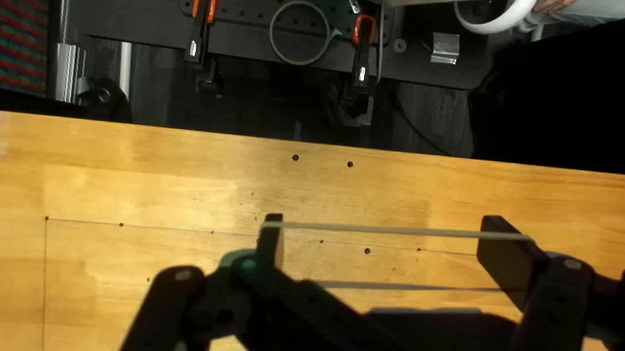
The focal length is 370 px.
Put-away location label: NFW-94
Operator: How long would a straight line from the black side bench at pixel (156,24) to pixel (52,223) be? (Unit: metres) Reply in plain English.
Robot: roughly 0.344 meters
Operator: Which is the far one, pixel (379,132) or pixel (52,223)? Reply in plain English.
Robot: Probably pixel (379,132).
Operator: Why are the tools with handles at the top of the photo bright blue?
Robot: Their handles aren't blue; they are orange-red and black.
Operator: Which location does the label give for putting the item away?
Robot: NFW-94
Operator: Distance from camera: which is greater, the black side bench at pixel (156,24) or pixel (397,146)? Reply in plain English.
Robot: Probably pixel (397,146).
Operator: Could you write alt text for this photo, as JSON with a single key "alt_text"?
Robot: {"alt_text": "View from above of a wooden tabletop with small holes, black gripper fingers with a pale band stretched between them, and a dark bench with orange-and-black tools behind."}
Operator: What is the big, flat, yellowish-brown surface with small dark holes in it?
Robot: It is a wooden tabletop.
